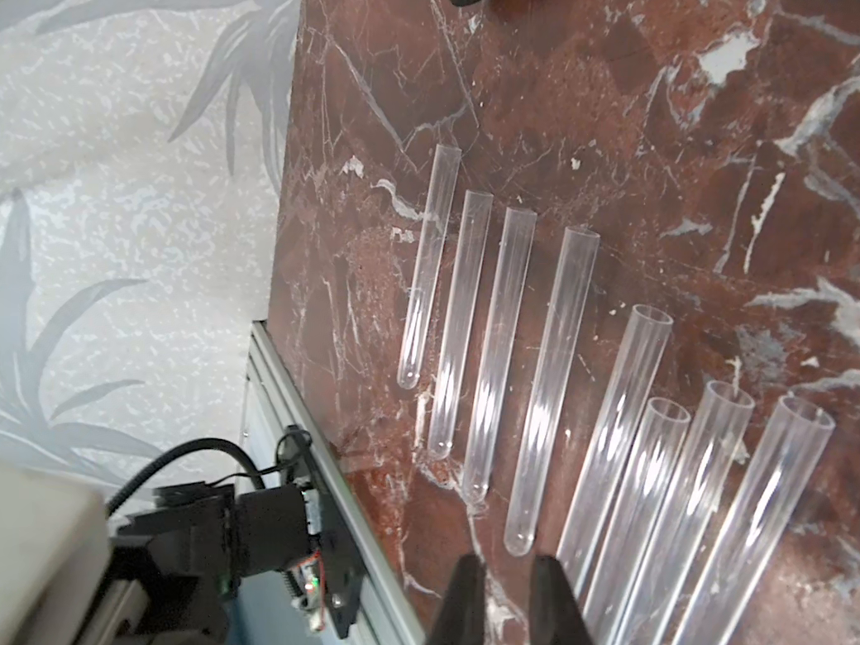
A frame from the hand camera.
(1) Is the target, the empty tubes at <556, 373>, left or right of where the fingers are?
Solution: right
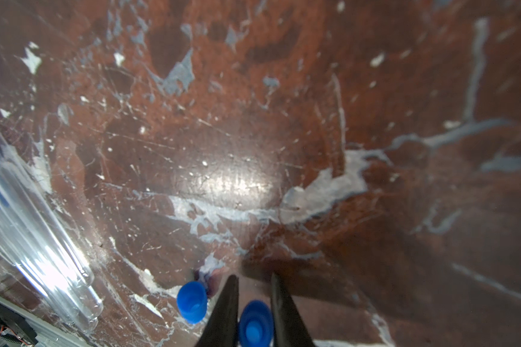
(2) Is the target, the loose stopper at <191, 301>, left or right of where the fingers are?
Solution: left
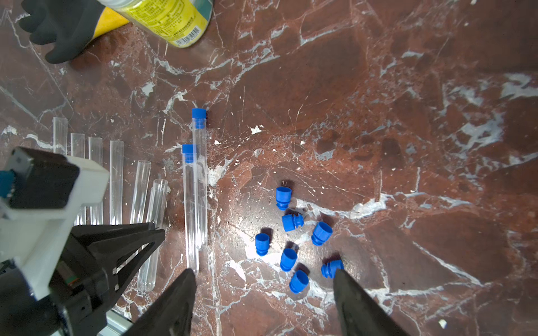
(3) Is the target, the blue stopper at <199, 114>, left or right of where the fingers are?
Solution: left
